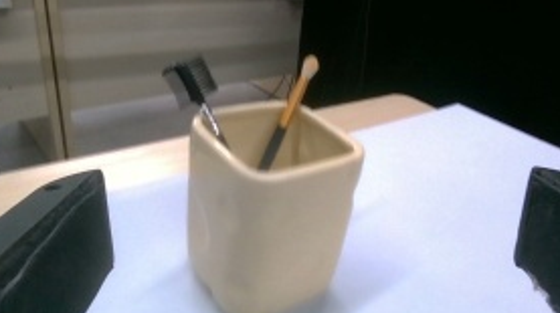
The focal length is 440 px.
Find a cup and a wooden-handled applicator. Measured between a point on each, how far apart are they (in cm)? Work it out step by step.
Cup: pixel (271, 209), depth: about 21.4 cm
Wooden-handled applicator: pixel (292, 108), depth: about 28.3 cm
Difference in the image plane: about 5.9 cm
Depth difference = 28.3 - 21.4 = 6.9 cm
Total distance = sqrt(difference in the image plane^2 + depth difference^2) = sqrt(5.9^2 + 6.9^2) = 9.1 cm
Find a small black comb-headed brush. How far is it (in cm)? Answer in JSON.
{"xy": [189, 85], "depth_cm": 24.9}
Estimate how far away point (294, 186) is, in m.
0.21
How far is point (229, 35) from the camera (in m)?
1.66
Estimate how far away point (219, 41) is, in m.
1.64
